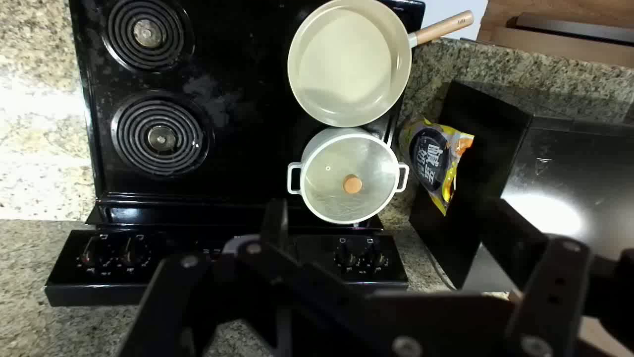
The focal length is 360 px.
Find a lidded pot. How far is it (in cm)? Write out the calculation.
Location: (337, 198)
Endpoints: (309, 209), (382, 141)
Size in the image = √((382 − 309)² + (209 − 141)²) = 100 px
Real size ≈ 23.8 cm
Distance from the camera = focal length × real size / size in the image = 360 × 23.8 / 100 = 85.7 cm
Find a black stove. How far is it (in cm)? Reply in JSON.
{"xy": [247, 158], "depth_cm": 93.1}
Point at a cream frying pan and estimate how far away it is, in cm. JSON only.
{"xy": [347, 65], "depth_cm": 84.8}
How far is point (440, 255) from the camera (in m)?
0.991
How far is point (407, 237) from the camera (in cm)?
113.8
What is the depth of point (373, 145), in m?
0.860
